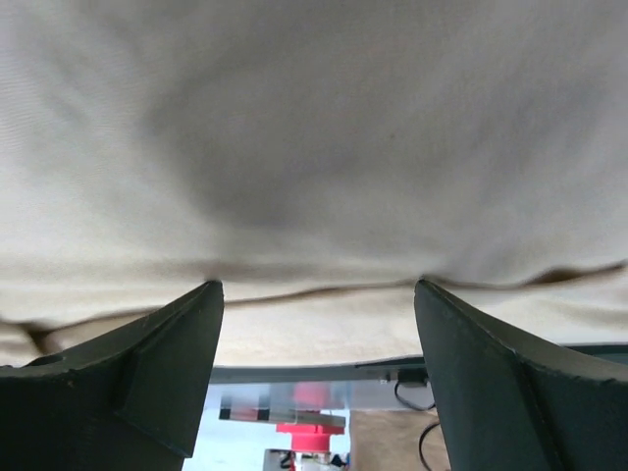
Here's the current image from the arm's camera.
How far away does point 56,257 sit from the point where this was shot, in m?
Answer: It's 0.134 m away.
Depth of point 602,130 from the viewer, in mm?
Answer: Roughly 76 mm.
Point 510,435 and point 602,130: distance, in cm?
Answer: About 6.2 cm.
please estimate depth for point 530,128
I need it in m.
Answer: That's 0.076 m.
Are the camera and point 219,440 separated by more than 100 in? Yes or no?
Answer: No.
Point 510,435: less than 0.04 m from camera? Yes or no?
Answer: No.
